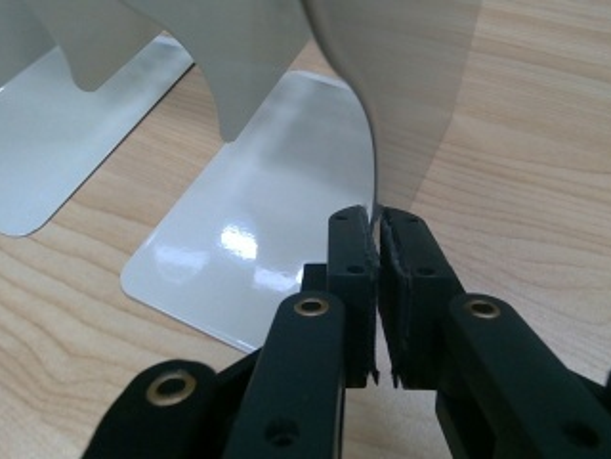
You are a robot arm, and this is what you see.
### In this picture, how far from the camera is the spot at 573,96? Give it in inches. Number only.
7.5

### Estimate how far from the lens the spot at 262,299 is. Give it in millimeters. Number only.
147

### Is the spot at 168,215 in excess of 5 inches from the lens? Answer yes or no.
yes

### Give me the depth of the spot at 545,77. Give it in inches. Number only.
7.9

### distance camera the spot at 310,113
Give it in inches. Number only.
7.7

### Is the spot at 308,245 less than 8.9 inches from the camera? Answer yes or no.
yes

